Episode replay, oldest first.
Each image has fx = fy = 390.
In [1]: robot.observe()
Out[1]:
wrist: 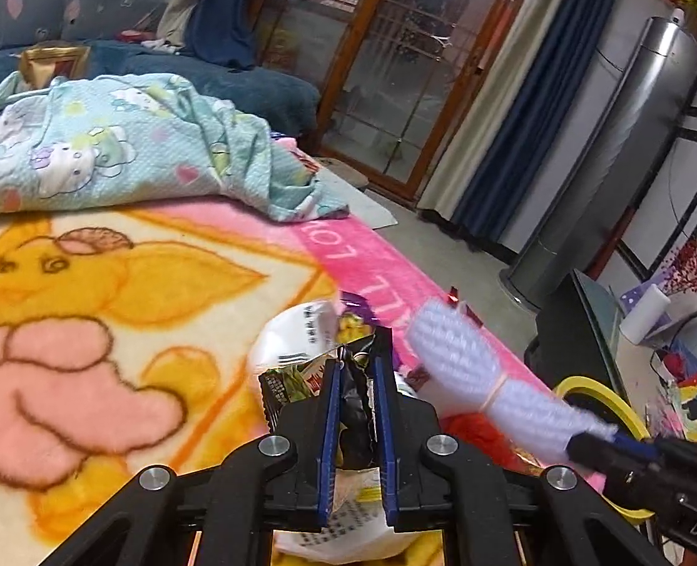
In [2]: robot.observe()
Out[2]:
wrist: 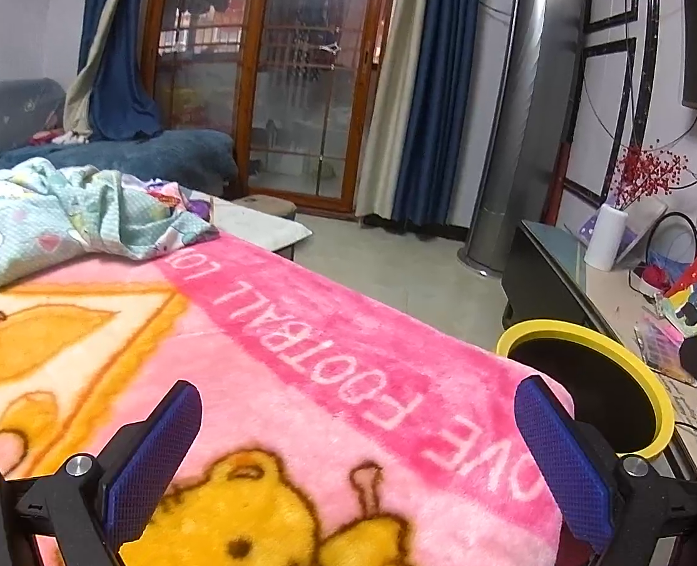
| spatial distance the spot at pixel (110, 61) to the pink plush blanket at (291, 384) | 8.7 ft |
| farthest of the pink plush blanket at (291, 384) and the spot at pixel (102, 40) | the spot at pixel (102, 40) |
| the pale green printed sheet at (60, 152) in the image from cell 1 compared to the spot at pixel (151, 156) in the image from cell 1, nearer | the pale green printed sheet at (60, 152) in the image from cell 1 |
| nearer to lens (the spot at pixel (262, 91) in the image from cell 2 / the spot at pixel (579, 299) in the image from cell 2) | the spot at pixel (579, 299) in the image from cell 2 |
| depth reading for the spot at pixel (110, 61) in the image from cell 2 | 6.0 ft |
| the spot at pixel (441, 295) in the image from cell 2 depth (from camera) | 5.5 ft |
